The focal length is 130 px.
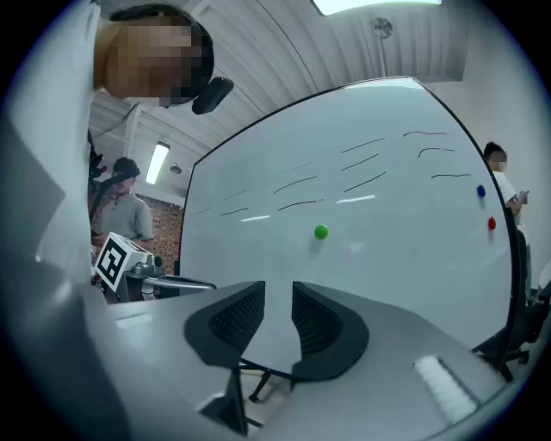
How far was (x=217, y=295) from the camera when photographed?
7.4 centimetres

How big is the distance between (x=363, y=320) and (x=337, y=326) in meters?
0.01

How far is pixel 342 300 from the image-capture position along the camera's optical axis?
0.222 ft

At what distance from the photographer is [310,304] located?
77 millimetres

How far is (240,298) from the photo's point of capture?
0.250ft

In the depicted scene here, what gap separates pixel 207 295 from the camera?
0.07m

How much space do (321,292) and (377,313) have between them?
1.52 inches

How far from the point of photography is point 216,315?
0.06 metres

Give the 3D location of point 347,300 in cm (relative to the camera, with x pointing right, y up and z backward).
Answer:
(4.4, -5.1, -6.7)

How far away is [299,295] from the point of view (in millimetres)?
91

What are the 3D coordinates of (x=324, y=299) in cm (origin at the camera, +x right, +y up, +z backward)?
(3.0, -5.1, -7.1)

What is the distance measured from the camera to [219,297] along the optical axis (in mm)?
72
